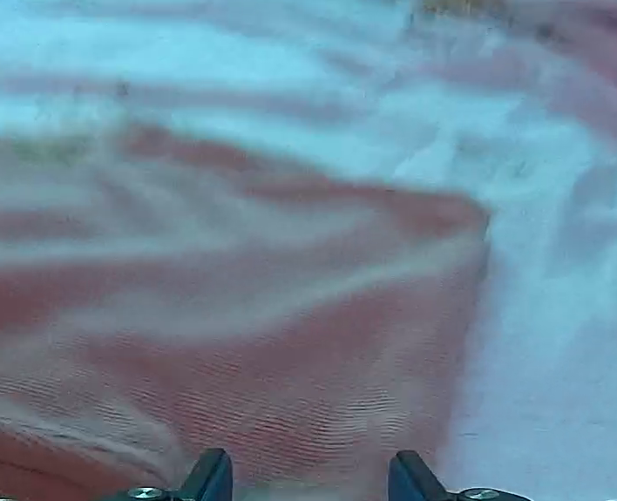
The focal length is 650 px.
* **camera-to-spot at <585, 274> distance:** 10.1 inches.
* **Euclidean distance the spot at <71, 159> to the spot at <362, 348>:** 8.0 inches.
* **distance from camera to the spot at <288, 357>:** 8.1 inches.
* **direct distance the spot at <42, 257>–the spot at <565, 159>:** 11.1 inches.
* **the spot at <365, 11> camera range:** 26.4 inches.
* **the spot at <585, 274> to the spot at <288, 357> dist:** 5.4 inches.
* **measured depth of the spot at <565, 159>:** 13.8 inches.
